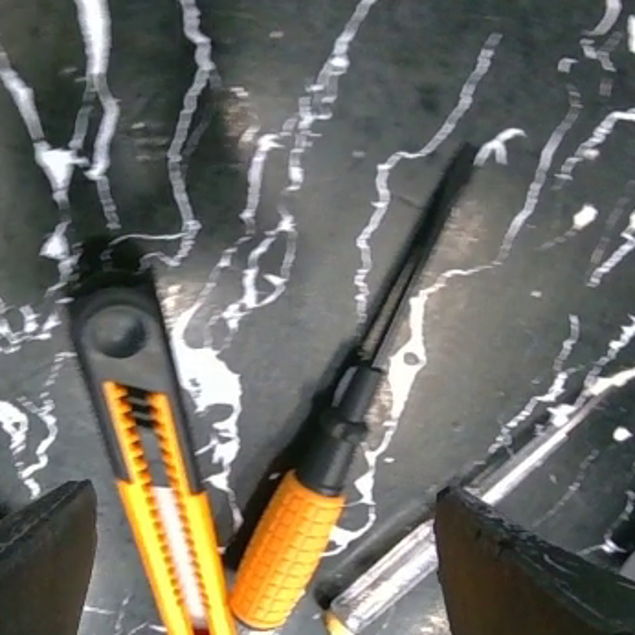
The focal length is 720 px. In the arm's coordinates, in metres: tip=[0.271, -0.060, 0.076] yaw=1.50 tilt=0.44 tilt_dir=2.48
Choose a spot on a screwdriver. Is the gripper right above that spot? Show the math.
Screwdriver: pixel (294, 529)
Where the gripper would land: (204, 362)
Offset right in the picture ≈ 0.024 m
Offset up in the picture ≈ -0.051 m
Picture right, in the arm's axes = (cos(yaw), sin(yaw)) = (cos(1.50), sin(1.50)) = (0.071, 0.997)
Picture up, in the arm's axes = (-sin(yaw), cos(yaw)) = (-0.997, 0.071)
Move = offset right × picture right + offset up × picture up = 0.024 × (0.071, 0.997) + (-0.051) × (-0.997, 0.071) = (0.053, 0.020) m
Goal = tip + move = (0.271, -0.060) + (0.053, 0.020) = (0.324, -0.040) m
Length of the move = √(0.053² + 0.020²) = 0.057 m
Lined up (within 0.02 m)? 0.057 ≥ 0.02, so no
